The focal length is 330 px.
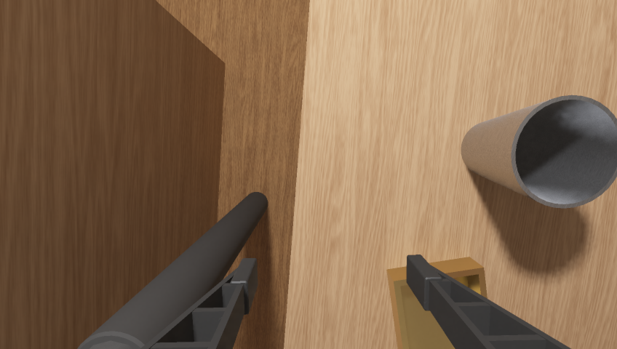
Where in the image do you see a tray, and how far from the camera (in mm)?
(415,315), 352 mm

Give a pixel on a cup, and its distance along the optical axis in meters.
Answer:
[548,150], 0.293 meters

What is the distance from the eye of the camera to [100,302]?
55.5 centimetres

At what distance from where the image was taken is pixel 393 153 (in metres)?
0.337

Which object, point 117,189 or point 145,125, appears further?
point 145,125

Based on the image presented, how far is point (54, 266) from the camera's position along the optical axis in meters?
0.445

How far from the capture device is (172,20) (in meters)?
0.748

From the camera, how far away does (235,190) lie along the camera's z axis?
125.8 cm

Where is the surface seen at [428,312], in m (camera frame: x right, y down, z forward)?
(0.128, 0.146, 0.352)

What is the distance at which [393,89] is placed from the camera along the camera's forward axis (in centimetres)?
33.1

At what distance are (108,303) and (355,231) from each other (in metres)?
0.491

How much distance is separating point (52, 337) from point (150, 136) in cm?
38.1

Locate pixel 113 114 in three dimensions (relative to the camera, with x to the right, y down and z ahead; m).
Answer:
(-0.324, -0.100, 0.553)

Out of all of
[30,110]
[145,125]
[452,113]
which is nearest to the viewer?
[452,113]

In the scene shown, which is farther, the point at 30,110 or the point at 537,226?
the point at 30,110

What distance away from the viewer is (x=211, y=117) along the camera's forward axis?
109.2 centimetres

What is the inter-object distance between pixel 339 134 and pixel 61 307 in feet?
1.507

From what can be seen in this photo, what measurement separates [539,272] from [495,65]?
8.68 inches

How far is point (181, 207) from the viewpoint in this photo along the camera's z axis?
35.03 inches
